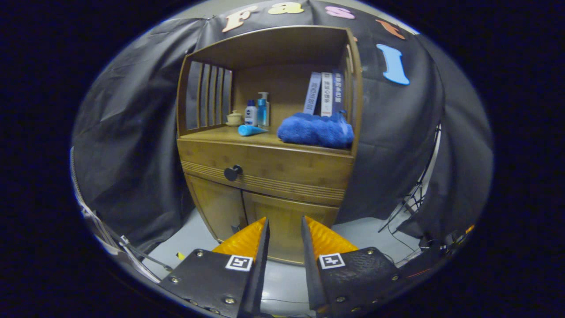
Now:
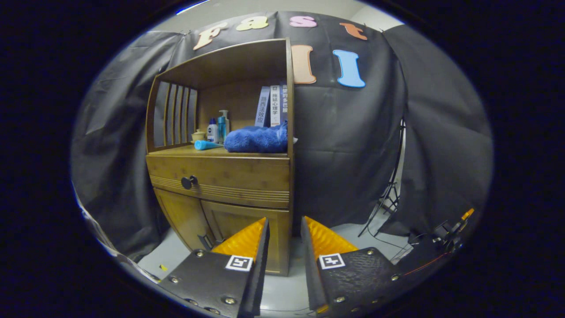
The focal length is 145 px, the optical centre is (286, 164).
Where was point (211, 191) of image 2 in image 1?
[257, 183]
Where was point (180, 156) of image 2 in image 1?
[222, 142]
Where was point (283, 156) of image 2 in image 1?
[347, 154]
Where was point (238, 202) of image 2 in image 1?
[287, 196]
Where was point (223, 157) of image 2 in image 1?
[278, 148]
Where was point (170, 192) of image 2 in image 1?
[205, 180]
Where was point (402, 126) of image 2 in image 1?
[438, 129]
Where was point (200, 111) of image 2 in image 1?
[236, 92]
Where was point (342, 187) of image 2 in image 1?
[376, 181]
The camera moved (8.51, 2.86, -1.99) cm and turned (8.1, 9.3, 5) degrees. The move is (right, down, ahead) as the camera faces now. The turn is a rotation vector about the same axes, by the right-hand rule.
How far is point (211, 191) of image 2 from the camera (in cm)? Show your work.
Match in image 1: (257, 183)
Lens distortion: too large to triangulate
Depth ≈ 35.9 cm
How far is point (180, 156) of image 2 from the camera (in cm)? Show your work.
Match in image 1: (222, 142)
Lens distortion: too large to triangulate
Depth ≈ 34.3 cm
